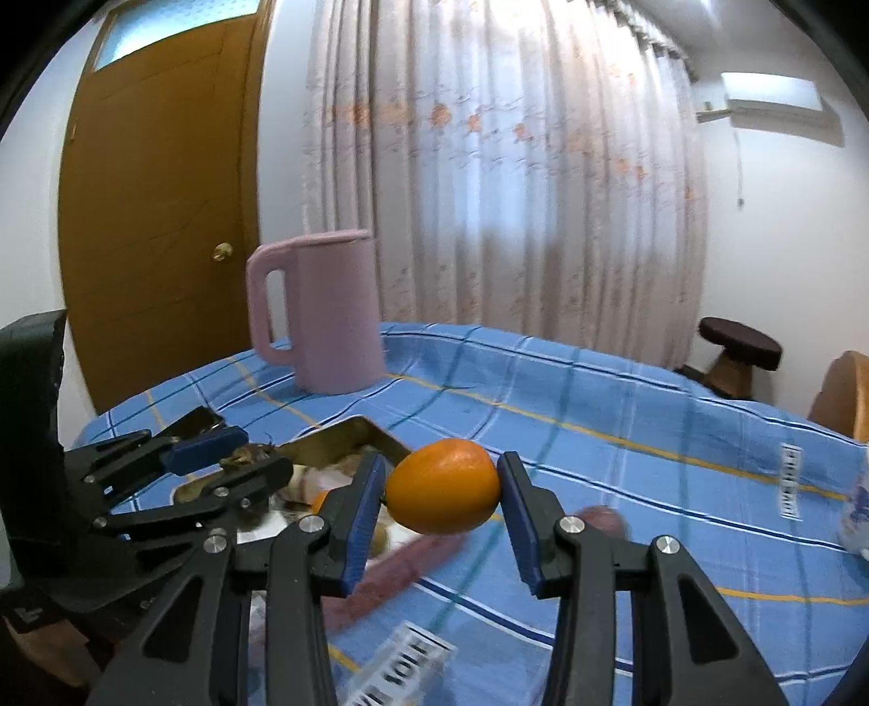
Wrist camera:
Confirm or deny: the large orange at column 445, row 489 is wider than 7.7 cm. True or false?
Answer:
False.
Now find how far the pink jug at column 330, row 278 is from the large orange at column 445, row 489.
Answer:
Approximately 35.6 cm.
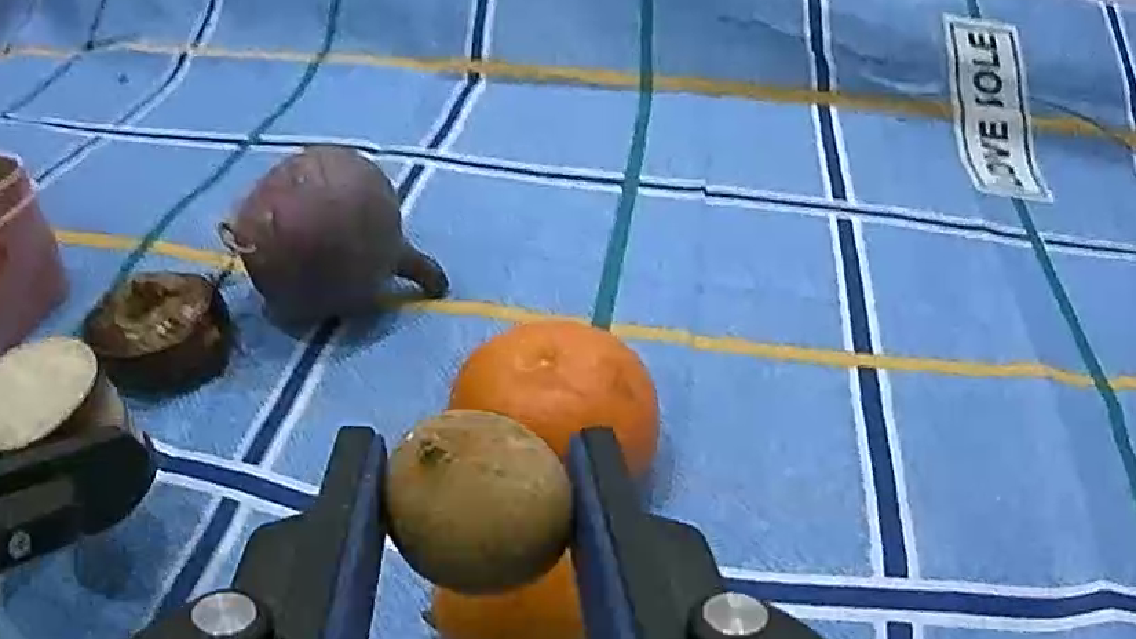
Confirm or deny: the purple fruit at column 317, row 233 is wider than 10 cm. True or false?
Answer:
False.
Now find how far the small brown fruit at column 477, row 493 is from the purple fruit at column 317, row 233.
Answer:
Approximately 13.0 cm.
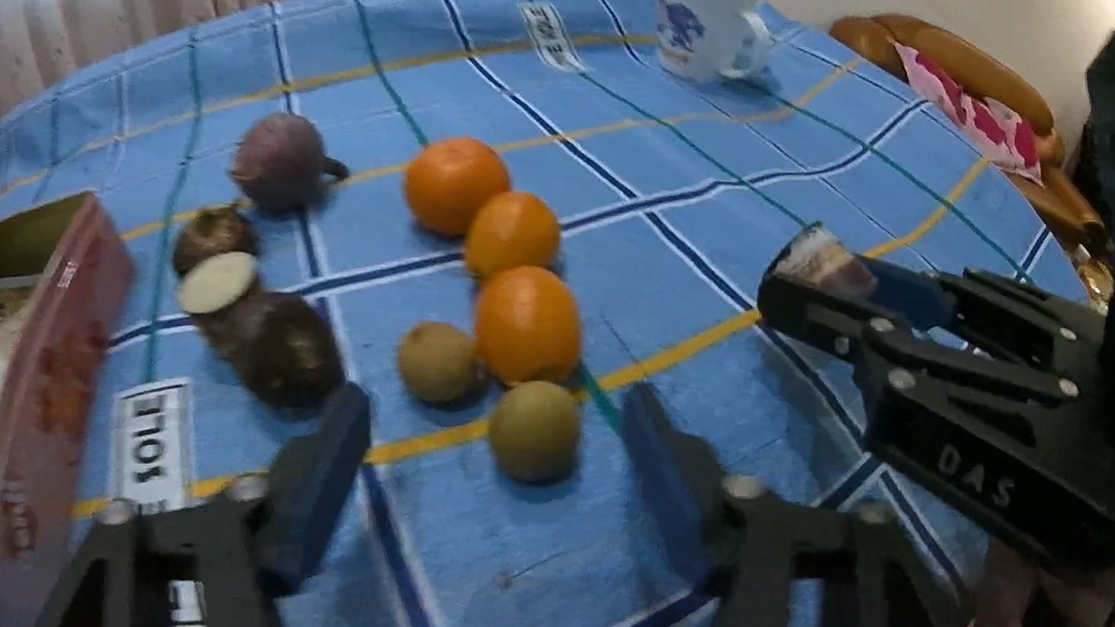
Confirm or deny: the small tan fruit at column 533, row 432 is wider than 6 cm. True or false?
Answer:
False.
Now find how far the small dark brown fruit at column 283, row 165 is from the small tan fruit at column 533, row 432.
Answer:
Approximately 16.5 cm.
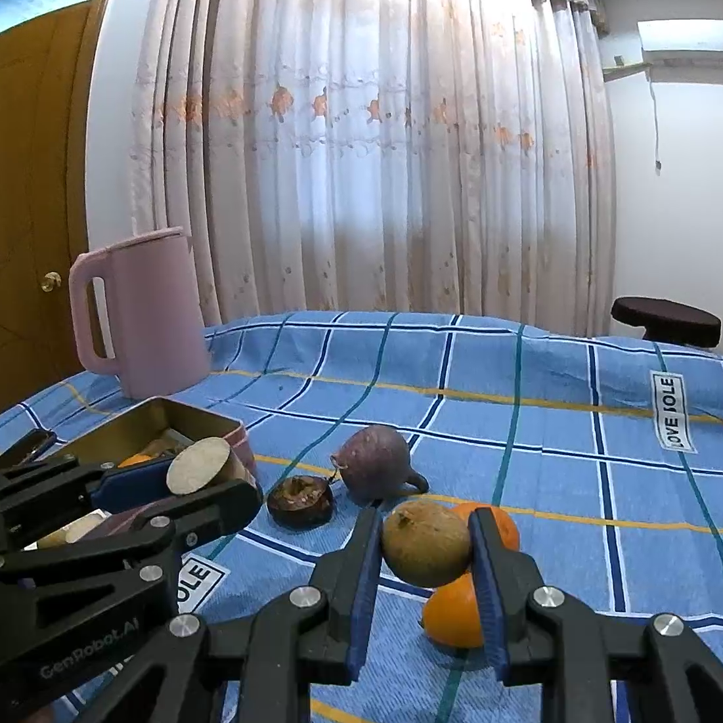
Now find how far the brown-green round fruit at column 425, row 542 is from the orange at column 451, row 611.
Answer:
Approximately 7.3 cm.
